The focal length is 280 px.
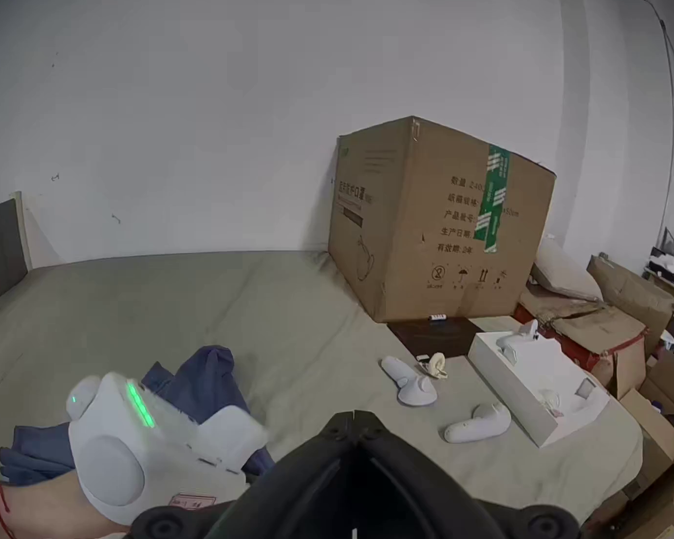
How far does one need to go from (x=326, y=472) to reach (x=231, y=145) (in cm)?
113.8

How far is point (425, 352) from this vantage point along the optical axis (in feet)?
1.88

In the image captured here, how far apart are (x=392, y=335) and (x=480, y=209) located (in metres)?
0.39

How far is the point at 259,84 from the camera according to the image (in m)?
0.91

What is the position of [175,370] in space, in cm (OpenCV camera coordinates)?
(-30.0, 17.7, 43.0)

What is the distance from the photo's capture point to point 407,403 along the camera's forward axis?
42.4 cm

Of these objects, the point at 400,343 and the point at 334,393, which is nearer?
the point at 334,393

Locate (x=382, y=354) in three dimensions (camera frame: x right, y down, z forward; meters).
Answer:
(0.095, 0.178, 0.555)

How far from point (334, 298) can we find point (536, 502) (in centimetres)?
67.5

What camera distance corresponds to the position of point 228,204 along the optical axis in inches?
41.53

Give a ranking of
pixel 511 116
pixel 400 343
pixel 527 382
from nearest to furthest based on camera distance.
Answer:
1. pixel 527 382
2. pixel 400 343
3. pixel 511 116

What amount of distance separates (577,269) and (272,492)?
132.7 cm

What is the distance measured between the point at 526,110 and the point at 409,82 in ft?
2.58

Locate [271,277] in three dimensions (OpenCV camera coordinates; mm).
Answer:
(-214, 23, 883)

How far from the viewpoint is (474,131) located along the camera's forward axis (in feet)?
3.91

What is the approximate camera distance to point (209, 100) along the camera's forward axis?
0.88 m

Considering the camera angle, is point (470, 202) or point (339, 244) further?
point (339, 244)

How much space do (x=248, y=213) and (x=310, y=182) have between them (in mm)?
285

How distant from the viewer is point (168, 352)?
0.47 metres

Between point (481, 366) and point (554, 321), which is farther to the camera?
point (554, 321)

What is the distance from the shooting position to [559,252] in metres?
0.94

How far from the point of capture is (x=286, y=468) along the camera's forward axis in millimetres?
66

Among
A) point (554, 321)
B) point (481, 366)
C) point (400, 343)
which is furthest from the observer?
point (554, 321)
